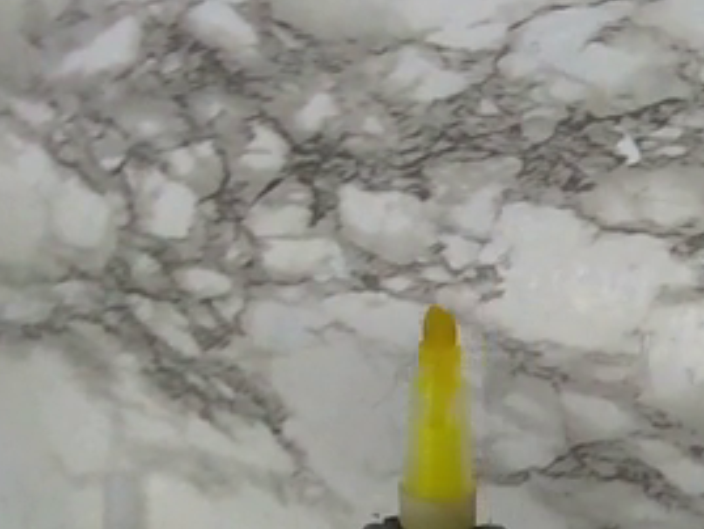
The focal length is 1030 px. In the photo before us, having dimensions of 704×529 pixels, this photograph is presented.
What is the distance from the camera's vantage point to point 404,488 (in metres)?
0.138

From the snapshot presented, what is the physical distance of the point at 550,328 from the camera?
1.007 feet

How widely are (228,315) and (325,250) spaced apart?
45 mm

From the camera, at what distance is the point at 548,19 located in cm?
32.3

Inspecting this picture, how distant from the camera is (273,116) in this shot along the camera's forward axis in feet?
1.227

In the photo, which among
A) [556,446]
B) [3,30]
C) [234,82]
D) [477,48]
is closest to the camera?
[556,446]

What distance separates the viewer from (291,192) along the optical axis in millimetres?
365

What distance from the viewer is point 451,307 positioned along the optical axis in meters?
0.326

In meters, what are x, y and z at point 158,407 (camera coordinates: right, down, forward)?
(-0.070, 0.053, 0.383)

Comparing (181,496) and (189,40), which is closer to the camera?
(181,496)

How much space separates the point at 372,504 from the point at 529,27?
0.158 meters

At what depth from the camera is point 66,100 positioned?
42.9cm

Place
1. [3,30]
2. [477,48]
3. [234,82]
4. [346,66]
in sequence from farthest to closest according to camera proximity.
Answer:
[3,30] → [234,82] → [346,66] → [477,48]

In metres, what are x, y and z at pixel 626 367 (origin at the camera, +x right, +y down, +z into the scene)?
(0.080, 0.030, 0.292)

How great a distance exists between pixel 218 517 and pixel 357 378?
7.4 cm

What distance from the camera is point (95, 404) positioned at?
0.400 metres

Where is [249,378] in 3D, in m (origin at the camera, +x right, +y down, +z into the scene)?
(-0.035, 0.040, 0.363)

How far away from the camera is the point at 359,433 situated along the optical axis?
0.336 metres

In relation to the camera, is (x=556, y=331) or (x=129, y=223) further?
(x=129, y=223)

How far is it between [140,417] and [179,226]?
71 millimetres

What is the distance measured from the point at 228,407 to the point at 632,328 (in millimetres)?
148

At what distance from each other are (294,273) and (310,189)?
0.029m

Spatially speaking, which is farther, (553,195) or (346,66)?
(346,66)
